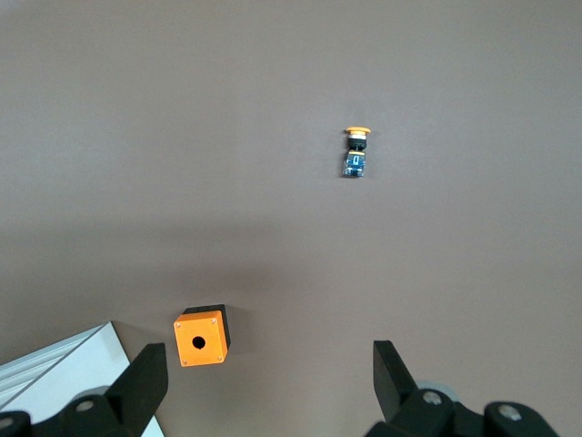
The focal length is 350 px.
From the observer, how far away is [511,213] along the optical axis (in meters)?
0.593

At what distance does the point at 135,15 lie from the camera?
0.568 meters

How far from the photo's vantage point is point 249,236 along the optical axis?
2.001 feet

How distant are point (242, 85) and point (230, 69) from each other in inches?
1.23

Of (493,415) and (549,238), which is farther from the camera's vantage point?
(549,238)

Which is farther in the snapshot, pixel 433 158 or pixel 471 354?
pixel 471 354

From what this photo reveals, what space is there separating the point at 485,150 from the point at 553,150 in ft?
0.369

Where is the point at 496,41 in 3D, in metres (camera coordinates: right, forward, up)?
(0.325, 0.558, 0.286)

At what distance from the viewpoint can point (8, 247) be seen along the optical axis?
0.622 m

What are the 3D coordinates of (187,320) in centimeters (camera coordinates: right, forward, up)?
(-17.1, 57.1, -16.4)

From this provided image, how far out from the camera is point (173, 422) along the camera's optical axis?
65.9 cm

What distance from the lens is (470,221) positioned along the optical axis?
1.958ft

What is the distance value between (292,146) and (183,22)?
0.874 ft

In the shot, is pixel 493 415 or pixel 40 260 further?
pixel 40 260

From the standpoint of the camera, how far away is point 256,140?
58.9 cm

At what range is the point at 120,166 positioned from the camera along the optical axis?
1.968 feet

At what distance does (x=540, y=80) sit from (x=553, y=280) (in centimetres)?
33.8

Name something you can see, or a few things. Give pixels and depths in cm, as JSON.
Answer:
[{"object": "button", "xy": [356, 152], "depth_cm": 55.9}, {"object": "orange box", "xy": [201, 336], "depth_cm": 56.9}]
